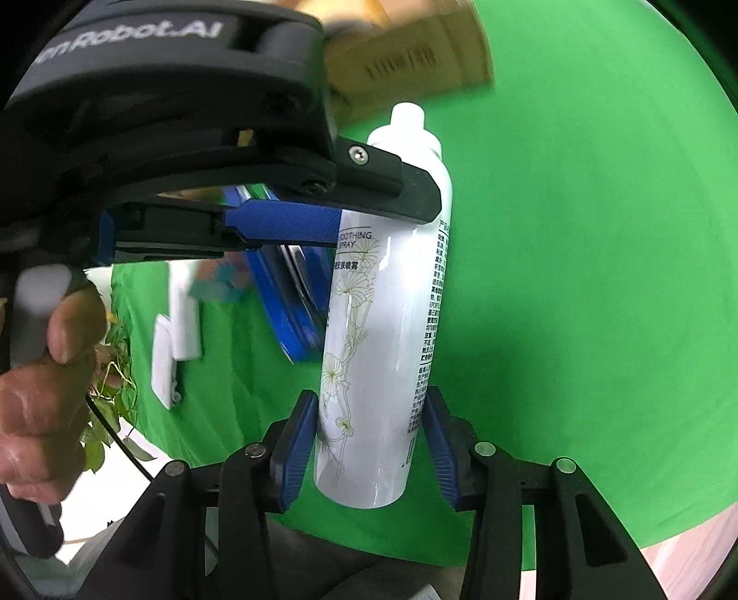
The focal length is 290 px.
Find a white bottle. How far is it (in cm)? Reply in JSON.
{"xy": [390, 263], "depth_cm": 8.8}
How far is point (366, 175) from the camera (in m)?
0.06
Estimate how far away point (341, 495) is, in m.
0.09
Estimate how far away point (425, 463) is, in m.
0.14
